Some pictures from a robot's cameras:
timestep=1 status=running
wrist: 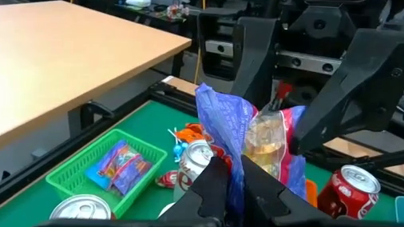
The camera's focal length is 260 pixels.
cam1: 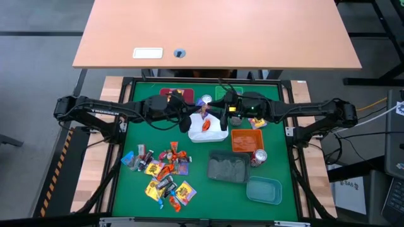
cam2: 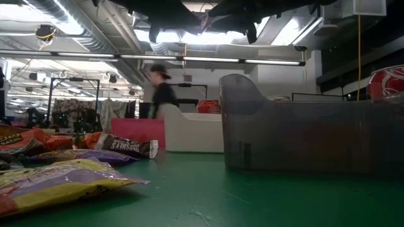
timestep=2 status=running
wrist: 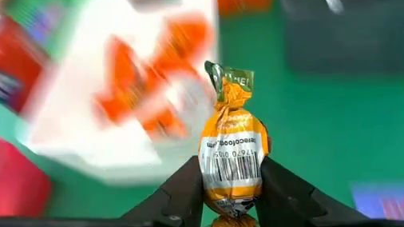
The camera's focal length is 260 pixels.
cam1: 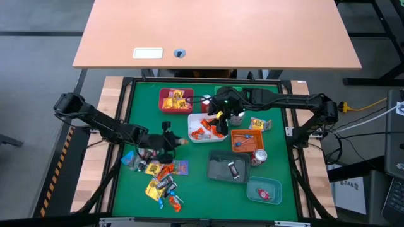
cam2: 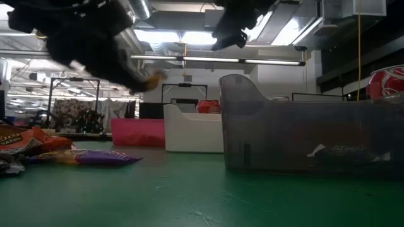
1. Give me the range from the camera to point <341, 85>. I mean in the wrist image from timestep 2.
Around 23.1 cm.
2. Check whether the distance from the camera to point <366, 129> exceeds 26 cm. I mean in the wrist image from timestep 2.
no
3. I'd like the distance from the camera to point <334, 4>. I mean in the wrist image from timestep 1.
Estimated at 17.4 cm.
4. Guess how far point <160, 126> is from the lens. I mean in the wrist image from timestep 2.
22.5 cm or so.
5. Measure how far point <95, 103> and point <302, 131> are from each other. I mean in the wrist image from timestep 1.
Around 51.1 cm, point to point.
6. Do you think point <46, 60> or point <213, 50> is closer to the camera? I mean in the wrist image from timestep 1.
That's point <213, 50>.
